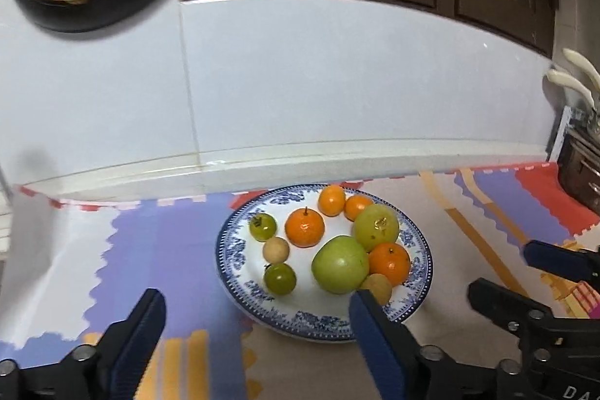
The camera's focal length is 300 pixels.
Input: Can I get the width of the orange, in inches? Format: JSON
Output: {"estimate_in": 1.6}
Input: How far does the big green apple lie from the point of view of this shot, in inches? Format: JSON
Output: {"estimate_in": 9.3}
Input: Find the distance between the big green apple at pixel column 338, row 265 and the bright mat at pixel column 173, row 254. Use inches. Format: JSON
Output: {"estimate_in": 6.8}
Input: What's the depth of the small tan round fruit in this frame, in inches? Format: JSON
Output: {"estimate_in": 11.0}
